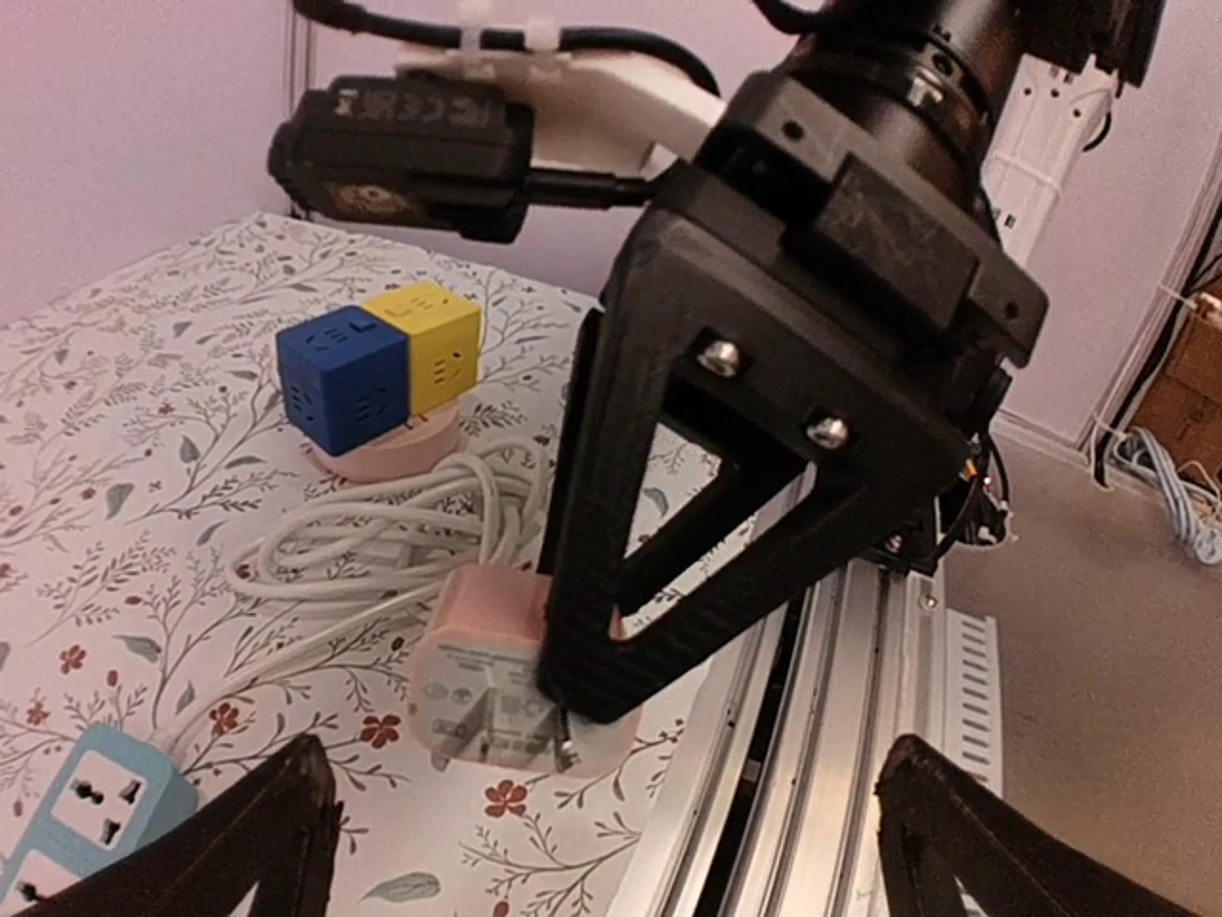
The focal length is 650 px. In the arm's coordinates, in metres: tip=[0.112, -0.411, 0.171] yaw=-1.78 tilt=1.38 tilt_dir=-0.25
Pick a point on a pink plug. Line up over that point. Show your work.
Pink plug: at (478, 707)
Spot straight below the gripper: below the image
Gap right in the image ≈ -0.023 m
Gap up in the image ≈ 0.016 m
Image right, in the arm's axes = (cos(yaw), sin(yaw)) = (cos(-1.78), sin(-1.78)) = (-0.208, -0.978)
Image up, in the arm's axes = (-sin(yaw), cos(yaw)) = (0.978, -0.208)
Move = gap right × image right + gap up × image up = -0.023 × (-0.208, -0.978) + 0.016 × (0.978, -0.208) = (0.020, 0.019) m
Target = tip + move = (0.112, -0.411) + (0.020, 0.019) = (0.132, -0.392) m
Length of the move = √(0.020² + 0.019²) = 0.028 m
Lined up before the move (within 0.02 m)? 0.028 ≥ 0.02, so no
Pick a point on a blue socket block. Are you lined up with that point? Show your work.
Blue socket block: at (340, 358)
Spot straight below the gripper: below the image
Gap right in the image ≈ -0.132 m
Gap up in the image ≈ 0.250 m
Image right, in the arm's axes = (cos(yaw), sin(yaw)) = (cos(-1.78), sin(-1.78)) = (-0.208, -0.978)
Image up, in the arm's axes = (-sin(yaw), cos(yaw)) = (0.978, -0.208)
Move = gap right × image right + gap up × image up = -0.132 × (-0.208, -0.978) + 0.250 × (0.978, -0.208) = (0.272, 0.077) m
Target = tip + move = (0.112, -0.411) + (0.272, 0.077) = (0.384, -0.334) m
Length of the move = √(0.272² + 0.077²) = 0.283 m
Lined up (within 0.02 m)? 0.283 ≥ 0.02, so no
